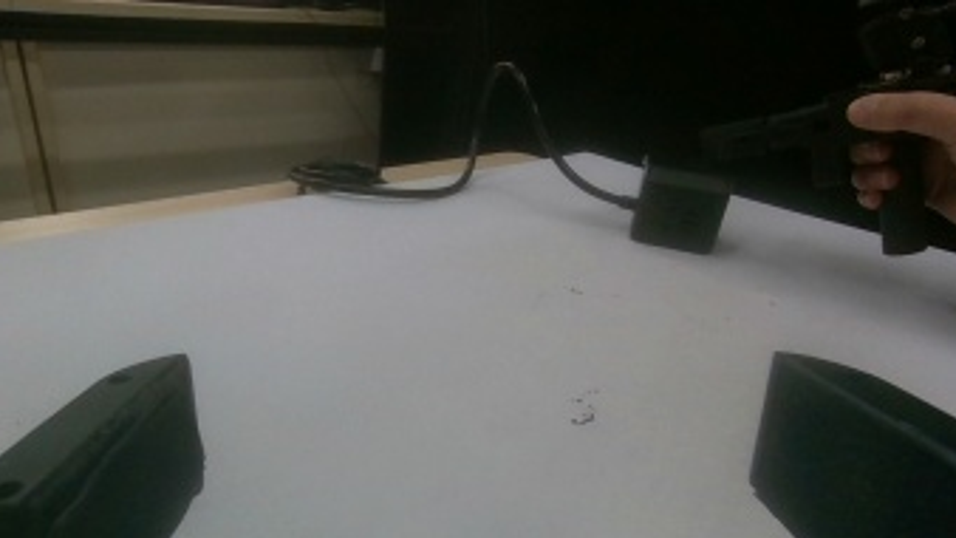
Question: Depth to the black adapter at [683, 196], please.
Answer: That's 42.9 cm.

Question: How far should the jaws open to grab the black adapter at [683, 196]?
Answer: I'd estimate 5.8 cm.

